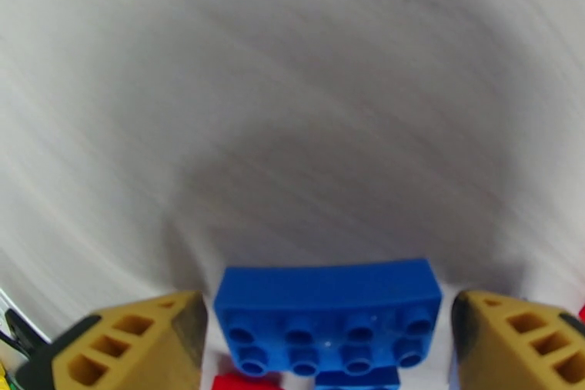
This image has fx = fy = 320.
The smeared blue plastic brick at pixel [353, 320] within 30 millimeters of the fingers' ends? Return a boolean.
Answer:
True
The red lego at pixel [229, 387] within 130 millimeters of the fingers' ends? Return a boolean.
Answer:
True
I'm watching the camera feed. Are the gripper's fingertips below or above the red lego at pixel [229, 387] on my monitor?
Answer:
Above
